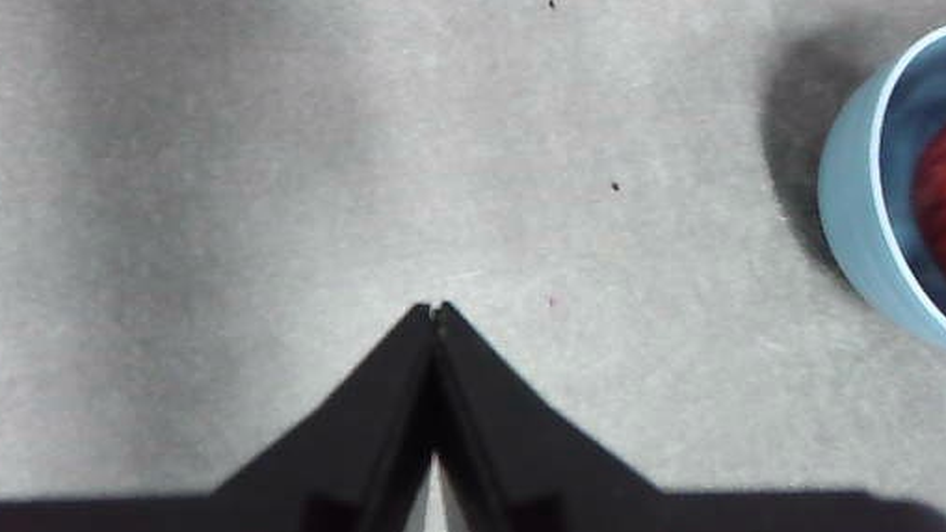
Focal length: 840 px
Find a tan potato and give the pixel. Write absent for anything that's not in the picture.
absent

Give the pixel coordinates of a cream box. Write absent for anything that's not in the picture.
absent

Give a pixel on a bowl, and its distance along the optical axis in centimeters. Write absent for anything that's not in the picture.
(874, 196), 27 cm

